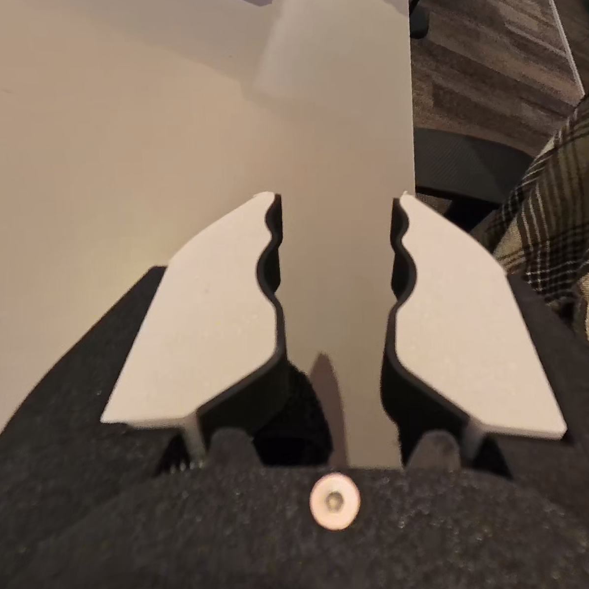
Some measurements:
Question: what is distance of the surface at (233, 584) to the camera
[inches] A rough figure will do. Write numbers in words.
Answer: two inches

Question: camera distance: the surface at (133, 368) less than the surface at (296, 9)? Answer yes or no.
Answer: yes

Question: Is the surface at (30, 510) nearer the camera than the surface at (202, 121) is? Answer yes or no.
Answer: yes

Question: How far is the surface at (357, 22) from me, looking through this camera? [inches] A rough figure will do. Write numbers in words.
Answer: fourteen inches

